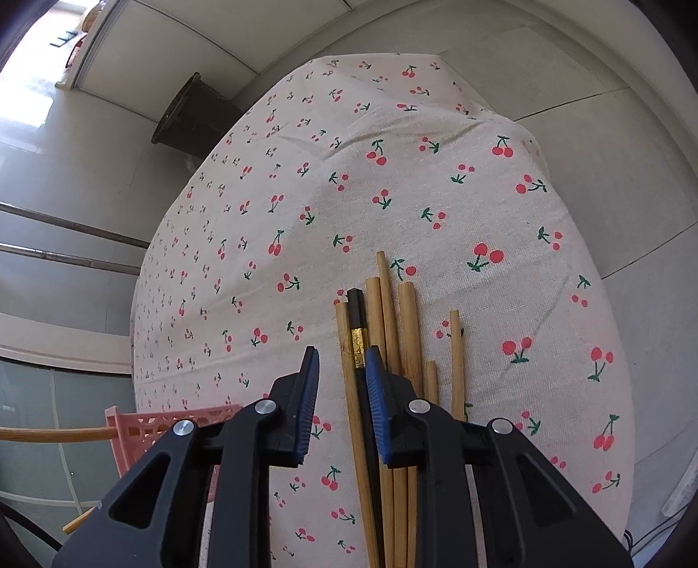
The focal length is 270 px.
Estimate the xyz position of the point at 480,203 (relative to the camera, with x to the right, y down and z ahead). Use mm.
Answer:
(65, -40, 119)

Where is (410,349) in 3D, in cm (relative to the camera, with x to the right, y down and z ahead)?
(2.8, 3.0, 12.1)

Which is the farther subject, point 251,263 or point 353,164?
point 251,263

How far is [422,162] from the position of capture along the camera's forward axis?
0.14 metres

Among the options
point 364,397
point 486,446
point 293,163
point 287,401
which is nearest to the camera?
point 486,446

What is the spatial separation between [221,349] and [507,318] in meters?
0.21

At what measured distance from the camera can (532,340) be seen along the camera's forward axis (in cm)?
9.6

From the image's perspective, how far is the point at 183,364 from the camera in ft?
0.80

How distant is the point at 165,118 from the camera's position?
63.5cm

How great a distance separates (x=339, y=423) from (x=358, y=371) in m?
0.03

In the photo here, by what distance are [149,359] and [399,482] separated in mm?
388

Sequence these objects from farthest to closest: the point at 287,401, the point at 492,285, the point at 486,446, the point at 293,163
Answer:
the point at 293,163
the point at 492,285
the point at 287,401
the point at 486,446

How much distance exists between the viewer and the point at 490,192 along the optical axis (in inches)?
4.62

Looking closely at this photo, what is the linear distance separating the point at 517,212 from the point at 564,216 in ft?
0.09

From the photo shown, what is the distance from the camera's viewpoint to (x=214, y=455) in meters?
0.06

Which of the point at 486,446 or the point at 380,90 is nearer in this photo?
the point at 486,446

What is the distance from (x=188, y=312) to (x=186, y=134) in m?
0.67

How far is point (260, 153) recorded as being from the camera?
21.9 centimetres

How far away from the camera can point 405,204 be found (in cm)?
14.1

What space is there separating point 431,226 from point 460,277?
0.101 feet

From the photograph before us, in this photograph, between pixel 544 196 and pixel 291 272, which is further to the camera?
pixel 291 272

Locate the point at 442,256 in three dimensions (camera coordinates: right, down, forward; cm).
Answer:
(4.5, -1.3, 12.5)

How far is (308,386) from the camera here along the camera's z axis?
95 millimetres
